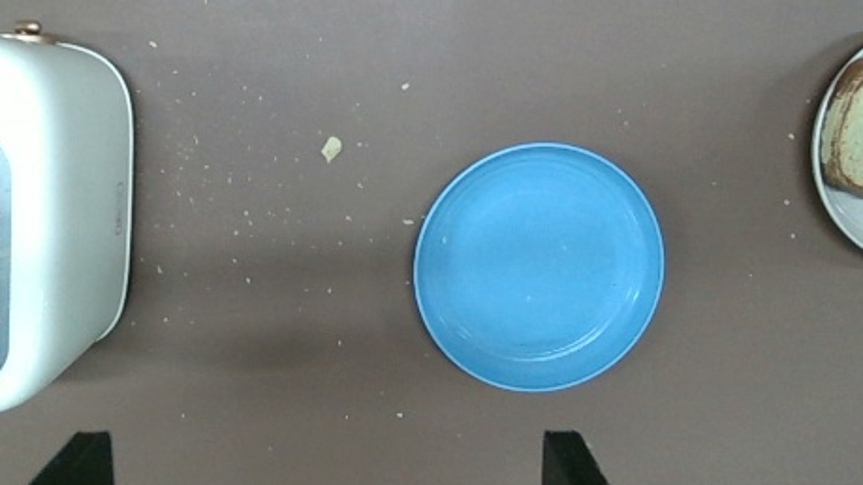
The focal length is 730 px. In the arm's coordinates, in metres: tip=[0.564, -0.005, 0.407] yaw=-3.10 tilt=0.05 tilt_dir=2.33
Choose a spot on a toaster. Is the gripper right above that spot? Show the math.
Toaster: pixel (51, 219)
Spot straight below the gripper: (345, 183)
Offset right in the picture: about -0.167 m
Offset up in the picture: about 0.007 m, ignoring height (the point only appears below the landing spot because of the viewpoint)
Picture right, in the arm's axes = (cos(yaw), sin(yaw)) = (cos(-3.10), sin(-3.10)) = (-0.999, -0.042)
Picture up, in the arm's axes = (-sin(yaw), cos(yaw)) = (0.042, -0.999)
Move = offset right * picture right + offset up * picture up = -0.167 * (-0.999, -0.042) + 0.007 * (0.042, -0.999) = (0.167, 0.000) m
Target = tip + move = (0.564, -0.005) + (0.167, 0.000) = (0.731, -0.005) m
Distance to move = sqrt(0.167^2 + 0.000^2) = 0.167 m
Lined up (within 0.02 m)? 0.167 >= 0.02, so no
